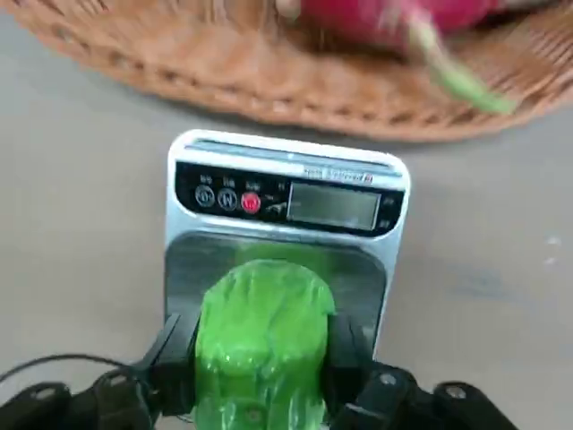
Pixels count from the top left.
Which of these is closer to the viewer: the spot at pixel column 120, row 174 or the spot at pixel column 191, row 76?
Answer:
Looks like the spot at pixel column 191, row 76.
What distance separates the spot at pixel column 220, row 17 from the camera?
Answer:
I'd estimate 19.8 centimeters.
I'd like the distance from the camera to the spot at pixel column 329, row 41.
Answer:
The spot at pixel column 329, row 41 sits about 19.5 centimeters away.
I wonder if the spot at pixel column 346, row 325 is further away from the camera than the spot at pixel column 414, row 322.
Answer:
no
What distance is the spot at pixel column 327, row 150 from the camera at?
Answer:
It's 20.6 centimeters away.
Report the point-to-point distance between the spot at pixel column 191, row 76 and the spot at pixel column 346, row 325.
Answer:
Best guess: 12.5 centimeters.
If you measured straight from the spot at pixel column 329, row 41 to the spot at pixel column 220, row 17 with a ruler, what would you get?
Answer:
~6.4 centimeters
